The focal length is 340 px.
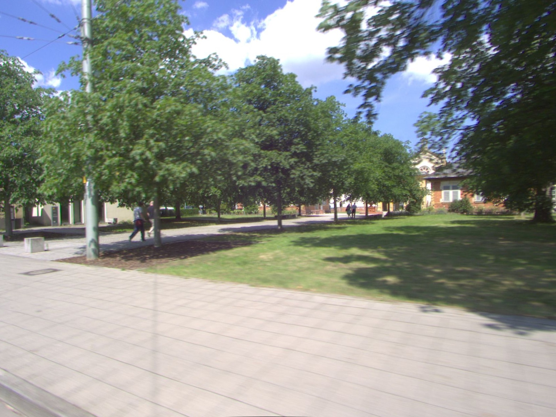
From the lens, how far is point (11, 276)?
7.40 meters

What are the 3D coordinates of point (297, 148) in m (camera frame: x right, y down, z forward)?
(0.97, -2.78, 16.72)

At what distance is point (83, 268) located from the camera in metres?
8.13

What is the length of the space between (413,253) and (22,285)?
8.79 meters

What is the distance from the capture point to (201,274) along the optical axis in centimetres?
698

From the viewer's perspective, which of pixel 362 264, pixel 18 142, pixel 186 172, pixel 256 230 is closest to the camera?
pixel 362 264

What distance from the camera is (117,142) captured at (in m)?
9.98

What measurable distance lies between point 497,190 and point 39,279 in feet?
43.3

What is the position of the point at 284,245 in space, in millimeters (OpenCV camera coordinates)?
(204, 1166, 11285)

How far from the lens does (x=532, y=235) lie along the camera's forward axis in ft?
43.3

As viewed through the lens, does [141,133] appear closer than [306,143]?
Yes

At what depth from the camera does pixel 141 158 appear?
841cm

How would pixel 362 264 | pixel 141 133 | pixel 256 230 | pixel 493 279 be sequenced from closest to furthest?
1. pixel 493 279
2. pixel 362 264
3. pixel 141 133
4. pixel 256 230

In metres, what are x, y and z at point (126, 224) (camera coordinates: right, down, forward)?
(-12.56, 1.26, 27.81)

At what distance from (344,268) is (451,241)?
6.24 meters

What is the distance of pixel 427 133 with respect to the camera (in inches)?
546

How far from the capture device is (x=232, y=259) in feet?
28.0

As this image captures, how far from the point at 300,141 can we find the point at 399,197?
19.3m

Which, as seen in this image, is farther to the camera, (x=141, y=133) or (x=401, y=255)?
(x=141, y=133)

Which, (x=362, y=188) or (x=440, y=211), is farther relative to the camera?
(x=440, y=211)

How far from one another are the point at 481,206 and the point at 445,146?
35693 mm

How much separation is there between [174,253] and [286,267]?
4.76 metres

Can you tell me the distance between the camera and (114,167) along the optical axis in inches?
354
